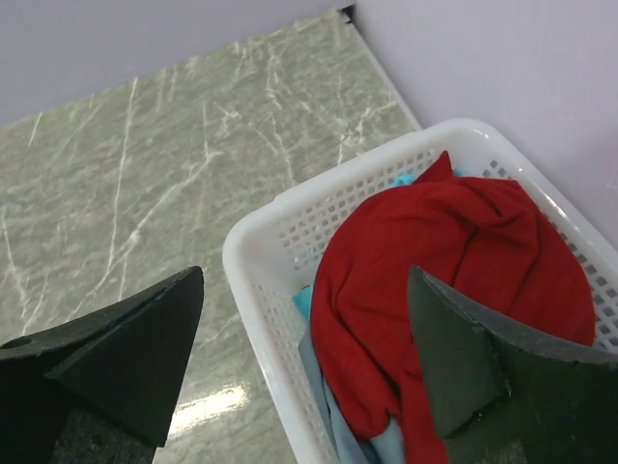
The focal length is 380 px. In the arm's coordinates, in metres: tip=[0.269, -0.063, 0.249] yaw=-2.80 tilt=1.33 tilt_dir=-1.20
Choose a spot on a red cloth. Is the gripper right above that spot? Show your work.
Red cloth: pixel (475, 232)
Going straight down, the gripper lands at: (340, 347)
Gap right in the picture ≈ 0.109 m
Gap up in the picture ≈ 0.078 m
Picture right, in the arm's axes = (cos(yaw), sin(yaw)) = (cos(-2.80), sin(-2.80)) = (-0.942, -0.335)
Picture up, in the arm's axes = (-sin(yaw), cos(yaw)) = (0.335, -0.942)
Move = gap right × picture right + gap up × picture up = 0.109 × (-0.942, -0.335) + 0.078 × (0.335, -0.942) = (-0.077, -0.110) m
Target = tip + move = (0.269, -0.063) + (-0.077, -0.110) = (0.192, -0.173) m
Distance to move = √((-0.077)² + (-0.110)²) = 0.134 m
Lined up (within 0.02 m)? 0.134 ≥ 0.02, so no
